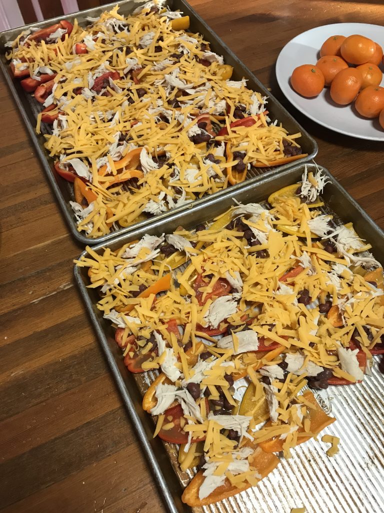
The sliced red bell pepper near (177, 428) has a width of 42 mm.
From the lens, the mandarin orange near (346, 85) is about 660 mm away.
At its longest, the sliced yellow bell pepper near (228, 488) measures roughly 93 mm.
The actual length of the mandarin orange near (346, 85) is close to 53 mm.
Along its longest axis, the halved mini pepper near (231, 171) measures 79 mm.
The distance from the mandarin orange near (346, 85) to the sliced red bell pepper near (177, 428) is 476 mm.
